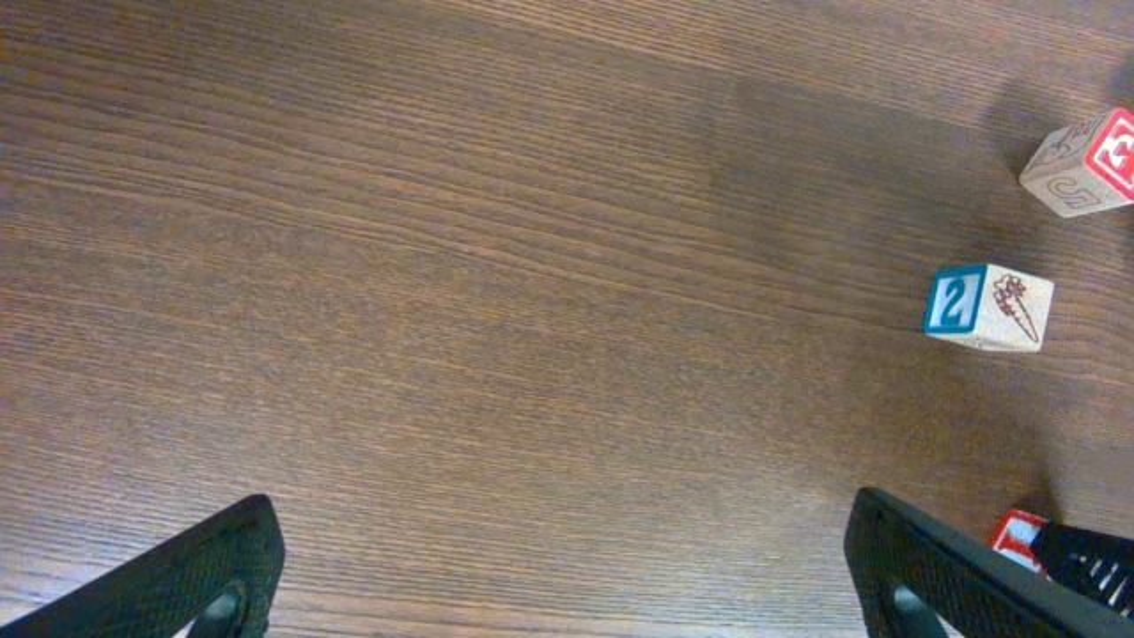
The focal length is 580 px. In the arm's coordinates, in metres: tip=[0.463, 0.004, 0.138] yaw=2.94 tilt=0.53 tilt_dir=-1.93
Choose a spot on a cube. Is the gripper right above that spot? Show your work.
Cube: pixel (989, 302)
Where the gripper would land: (533, 423)
Offset right in the picture ≈ 0.183 m
Offset up in the picture ≈ 0.051 m
Picture right, in the arm's axes = (cos(yaw), sin(yaw)) = (cos(2.94), sin(2.94)) = (-0.980, 0.200)
Picture up, in the arm's axes = (-sin(yaw), cos(yaw)) = (-0.200, -0.980)
Move = offset right × picture right + offset up × picture up = 0.183 × (-0.980, 0.200) + 0.051 × (-0.200, -0.980) = (-0.190, -0.013) m
Goal = tip + move = (0.463, 0.004) + (-0.190, -0.013) = (0.273, -0.009) m
Length of the move = √((-0.190)² + (-0.013)²) = 0.190 m
Lined up (within 0.02 m)? 0.190 ≥ 0.02, so no
